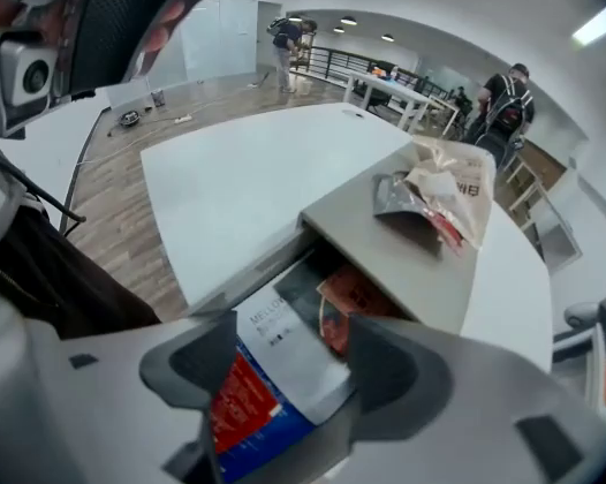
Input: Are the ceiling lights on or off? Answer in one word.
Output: On
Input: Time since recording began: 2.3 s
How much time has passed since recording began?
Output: 2.3 seconds
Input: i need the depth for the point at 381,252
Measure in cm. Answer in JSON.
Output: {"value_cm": 9.1}
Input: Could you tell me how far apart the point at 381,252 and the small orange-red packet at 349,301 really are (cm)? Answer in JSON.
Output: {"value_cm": 4.2}
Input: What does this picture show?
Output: A gripper's view of a white table with a box holding colourful packets and a crumpled plastic wrapper on top, in a bright room with people in the background.
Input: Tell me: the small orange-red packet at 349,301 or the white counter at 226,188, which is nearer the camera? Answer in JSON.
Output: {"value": "small orange-red packet"}
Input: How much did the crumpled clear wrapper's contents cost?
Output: Can't tell from the photo
